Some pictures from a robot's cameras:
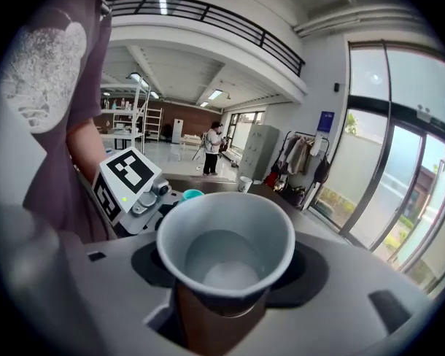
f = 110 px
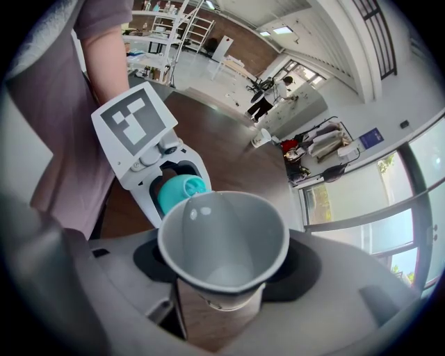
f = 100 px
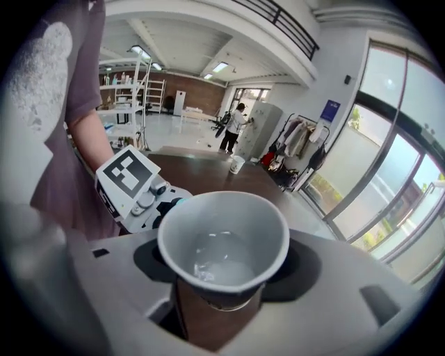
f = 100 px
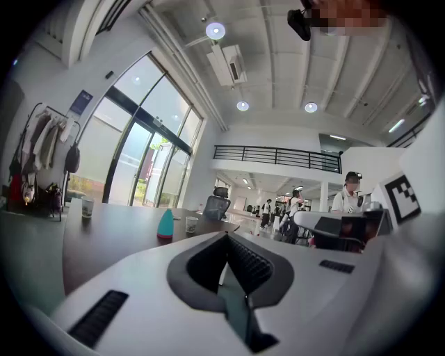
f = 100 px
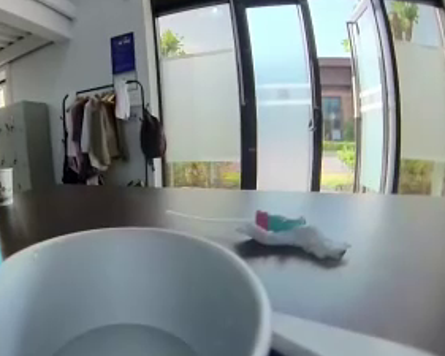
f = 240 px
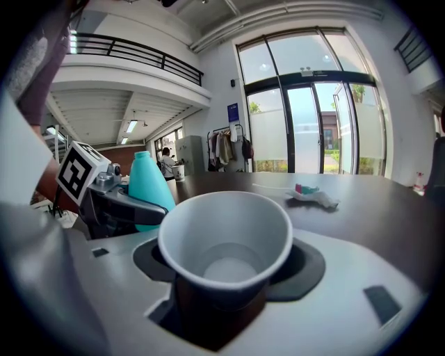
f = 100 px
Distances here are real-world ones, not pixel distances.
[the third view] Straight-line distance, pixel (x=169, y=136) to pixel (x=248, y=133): 271 cm.
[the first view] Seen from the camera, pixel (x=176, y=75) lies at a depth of 272 cm.
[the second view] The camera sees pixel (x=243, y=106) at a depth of 315 cm.
